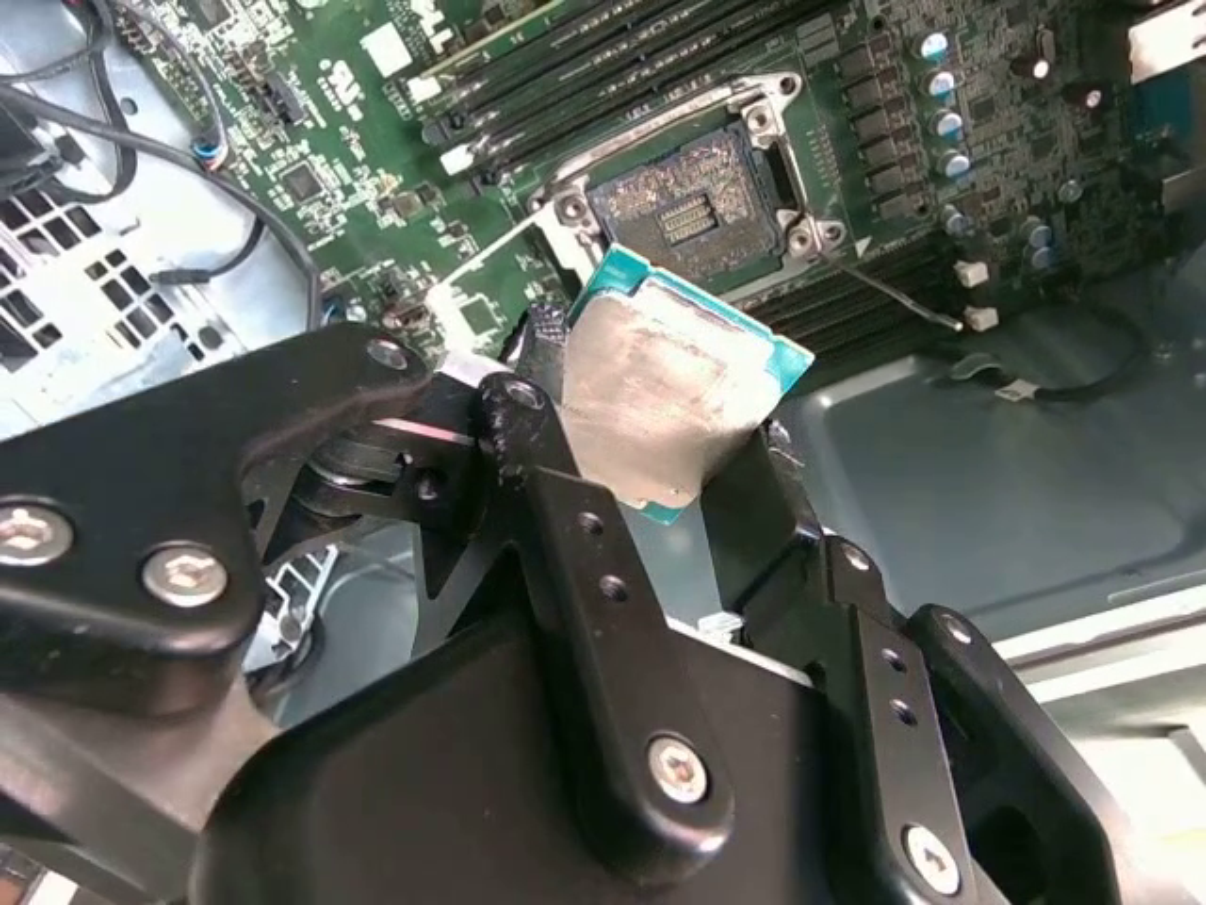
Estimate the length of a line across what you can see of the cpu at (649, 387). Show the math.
Real size ≈ 4.0 cm
Edge pixels: (566, 340), (741, 440)
Size in pixels = sqrt((741 - 566)^2 + (440 - 340)^2) = 202 px
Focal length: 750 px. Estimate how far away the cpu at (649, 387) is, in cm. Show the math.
Distance from the camera = focal length * real size / size in pixels = 750 * 4.0 / 202 = 14.9 cm
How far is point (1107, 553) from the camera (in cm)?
20.6
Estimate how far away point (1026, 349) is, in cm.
27.9
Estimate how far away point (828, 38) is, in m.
0.24
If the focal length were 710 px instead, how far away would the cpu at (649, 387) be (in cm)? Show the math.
Distance from the camera = focal length * real size / size in pixels = 710 * 4.0 / 202 = 14.1 cm
